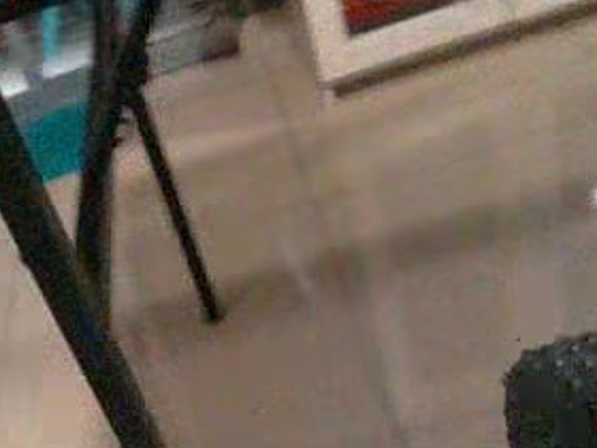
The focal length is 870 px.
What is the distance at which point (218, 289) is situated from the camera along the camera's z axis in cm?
130.3

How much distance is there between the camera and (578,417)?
0.092 metres

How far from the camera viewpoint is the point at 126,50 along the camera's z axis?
24.03 inches

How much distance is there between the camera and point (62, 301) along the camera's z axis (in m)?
0.546

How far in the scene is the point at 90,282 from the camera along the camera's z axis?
1.873 feet

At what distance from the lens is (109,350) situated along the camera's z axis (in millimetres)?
575
